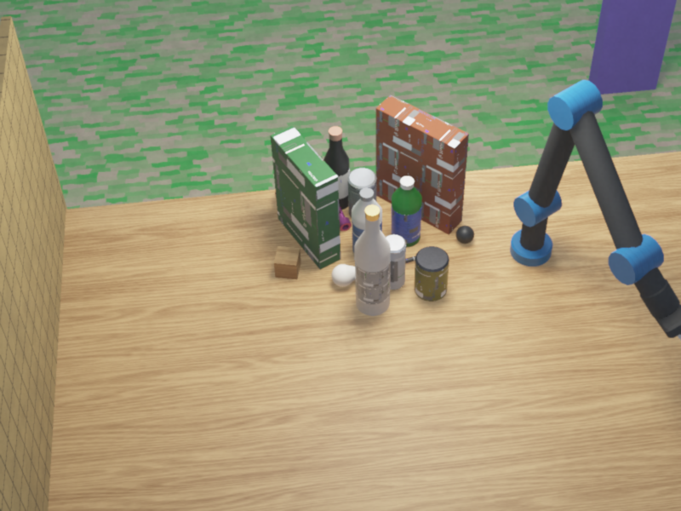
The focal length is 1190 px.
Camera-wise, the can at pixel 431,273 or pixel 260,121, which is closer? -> can at pixel 431,273
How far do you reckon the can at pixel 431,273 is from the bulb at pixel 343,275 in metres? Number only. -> 0.20
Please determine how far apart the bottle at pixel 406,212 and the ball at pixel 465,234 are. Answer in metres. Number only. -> 0.16
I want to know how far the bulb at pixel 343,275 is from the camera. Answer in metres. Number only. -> 2.64
